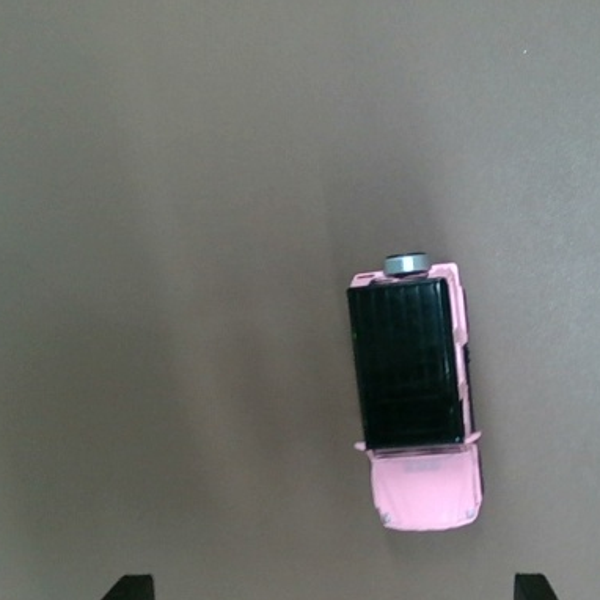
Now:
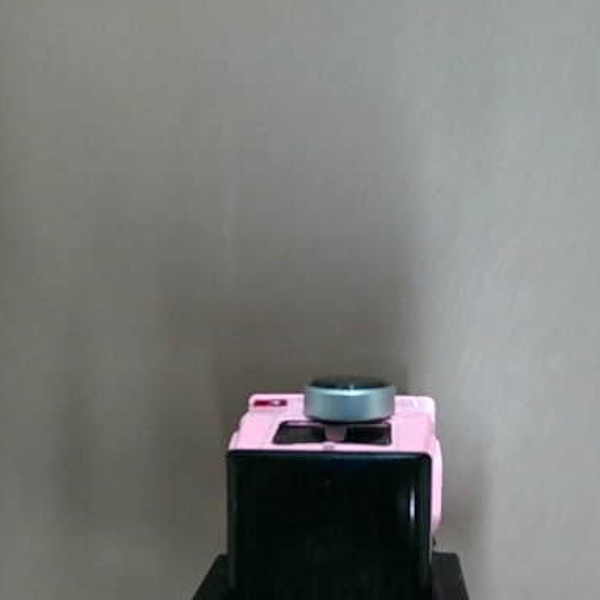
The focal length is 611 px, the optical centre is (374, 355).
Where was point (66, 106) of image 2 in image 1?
[284, 376]
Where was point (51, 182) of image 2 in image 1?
[285, 419]
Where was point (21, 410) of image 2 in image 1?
[295, 542]
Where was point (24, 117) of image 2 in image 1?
[263, 387]
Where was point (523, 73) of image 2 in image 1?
[535, 302]
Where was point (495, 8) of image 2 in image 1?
[510, 269]
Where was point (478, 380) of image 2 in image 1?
[548, 482]
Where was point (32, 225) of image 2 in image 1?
[280, 443]
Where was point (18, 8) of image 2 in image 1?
[249, 332]
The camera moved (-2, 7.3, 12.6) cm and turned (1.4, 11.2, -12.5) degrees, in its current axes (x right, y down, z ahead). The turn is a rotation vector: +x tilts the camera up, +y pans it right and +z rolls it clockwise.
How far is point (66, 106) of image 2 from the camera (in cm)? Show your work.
In image 1: (284, 376)
Lens distortion: small
With the camera's turn undone = (284, 376) rotated by (-1.4, -11.2, 12.5) degrees = (153, 358)
Shift in y = 358 − 106 = 252 px
Pixels from centre = 358 − 355 = 3 px
Depth = (focal length × move down − pixels from centre × move ahead) ÷ shift = (611 × 7.3 − 3 × 12.6) ÷ 252 = (4460.3 − 37.8) ÷ 252 = 4422.5 ÷ 252 = 17.5 cm
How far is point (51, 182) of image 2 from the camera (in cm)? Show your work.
In image 1: (285, 419)
Lens distortion: small
With the camera's turn undone = (285, 419) rotated by (-1.4, -11.2, 12.5) degrees = (144, 402)
Shift in y = 402 − 182 = 220 px
Pixels from centre = 402 − 355 = 47 px
Depth = (focal length × move down − pixels from centre × move ahead) ÷ shift = (611 × 7.3 − 47 × 12.6) ÷ 220 = (4460.3 − 592.2) ÷ 220 = 3868.1 ÷ 220 = 17.6 cm
